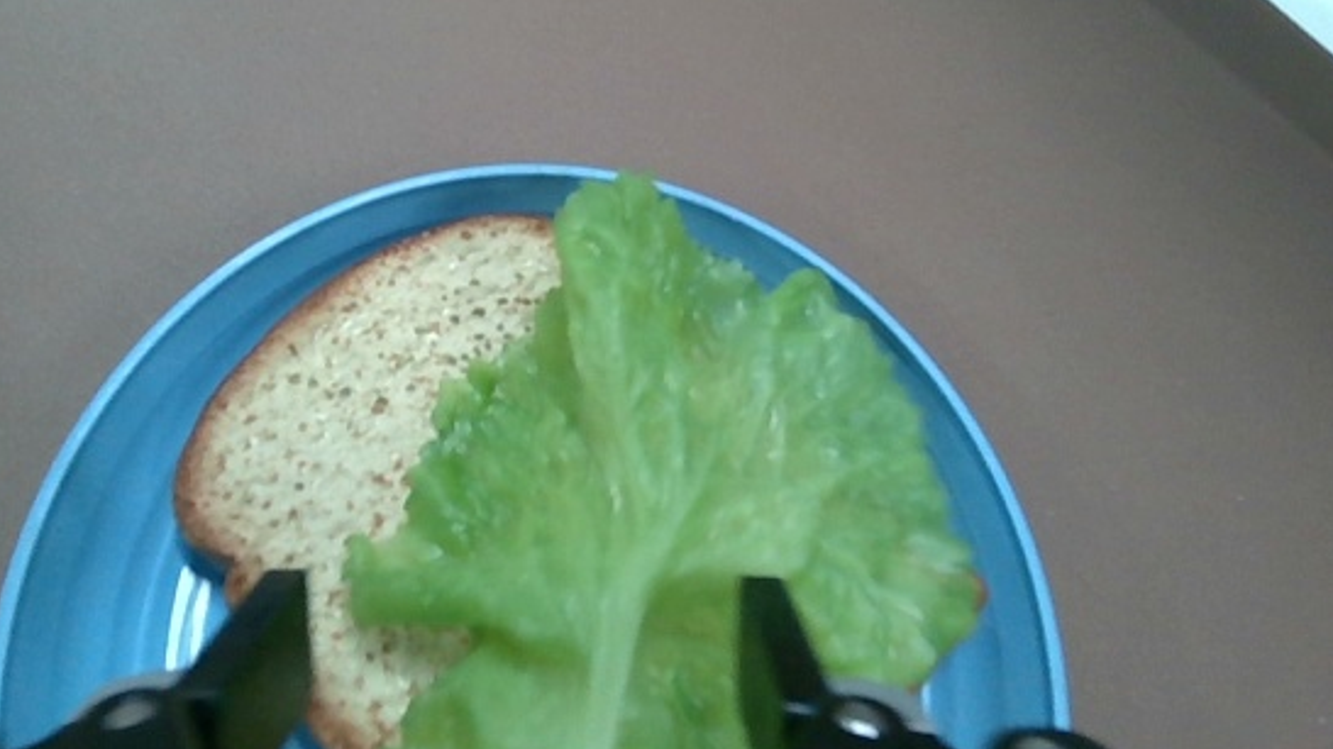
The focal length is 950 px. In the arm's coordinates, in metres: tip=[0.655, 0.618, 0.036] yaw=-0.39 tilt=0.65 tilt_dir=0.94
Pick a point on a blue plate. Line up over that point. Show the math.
Blue plate: pixel (106, 601)
Where the gripper would land: (530, 614)
Gap right in the image ≈ -0.075 m
Gap up in the image ≈ 0.005 m
Image right, in the arm's axes = (cos(yaw), sin(yaw)) = (cos(-0.39), sin(-0.39)) = (0.925, -0.380)
Image up, in the arm's axes = (-sin(yaw), cos(yaw)) = (0.380, 0.925)
Move = gap right × image right + gap up × image up = -0.075 × (0.925, -0.380) + 0.005 × (0.380, 0.925) = (-0.067, 0.033) m
Goal = tip + move = (0.655, 0.618) + (-0.067, 0.033) = (0.588, 0.651) m
Distance to move = √((-0.067)² + 0.033²) = 0.075 m
Lined up before the move (within 0.02 m)? 0.075 ≥ 0.02, so no
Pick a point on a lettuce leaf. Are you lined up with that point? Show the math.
Lettuce leaf: pixel (692, 430)
Where the gripper would land: (530, 614)
Gap right in the image ≈ 0.029 m
Gap up in the image ≈ 0.032 m
Image right, in the arm's axes = (cos(yaw), sin(yaw)) = (cos(-0.39), sin(-0.39)) = (0.925, -0.380)
Image up, in the arm's axes = (-sin(yaw), cos(yaw)) = (0.380, 0.925)
Move = gap right × image right + gap up × image up = 0.029 × (0.925, -0.380) + 0.032 × (0.380, 0.925) = (0.039, 0.019) m
Goal = tip + move = (0.655, 0.618) + (0.039, 0.019) = (0.694, 0.637) m
Distance to move = √(0.039² + 0.019²) = 0.043 m
Lined up (within 0.02 m)? 0.043 ≥ 0.02, so no
